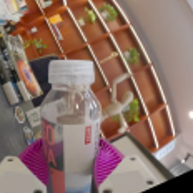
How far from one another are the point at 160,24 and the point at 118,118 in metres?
1.739

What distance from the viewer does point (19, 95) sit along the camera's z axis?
0.353 m

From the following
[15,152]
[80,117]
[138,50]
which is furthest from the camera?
[138,50]

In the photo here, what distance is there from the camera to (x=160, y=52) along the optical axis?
89.65 inches

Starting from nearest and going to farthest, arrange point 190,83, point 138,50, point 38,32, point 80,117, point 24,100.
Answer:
point 80,117 < point 24,100 < point 190,83 < point 38,32 < point 138,50

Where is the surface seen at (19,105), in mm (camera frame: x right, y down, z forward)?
(-223, 32, 383)

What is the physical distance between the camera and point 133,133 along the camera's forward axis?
2.685 m

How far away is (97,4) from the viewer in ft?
7.799

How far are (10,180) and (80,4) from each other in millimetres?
2824

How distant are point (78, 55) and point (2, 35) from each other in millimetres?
2150

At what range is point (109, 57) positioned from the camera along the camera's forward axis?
7.767 feet

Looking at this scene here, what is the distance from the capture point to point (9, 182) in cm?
6.2

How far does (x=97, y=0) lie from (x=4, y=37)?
2637mm

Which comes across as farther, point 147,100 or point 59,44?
point 147,100

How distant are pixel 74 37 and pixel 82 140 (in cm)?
258.4

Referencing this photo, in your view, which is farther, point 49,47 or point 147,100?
point 147,100

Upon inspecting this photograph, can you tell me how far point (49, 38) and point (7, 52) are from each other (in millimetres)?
2294

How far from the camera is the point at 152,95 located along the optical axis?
268.5 centimetres

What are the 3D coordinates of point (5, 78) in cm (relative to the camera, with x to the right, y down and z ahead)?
(-23.2, -4.0, 32.2)

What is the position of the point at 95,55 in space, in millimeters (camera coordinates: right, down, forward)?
(-3, -702, 2463)

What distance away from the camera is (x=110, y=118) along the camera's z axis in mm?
2600

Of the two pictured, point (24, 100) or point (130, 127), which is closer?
point (24, 100)

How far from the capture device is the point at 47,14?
2.135 metres
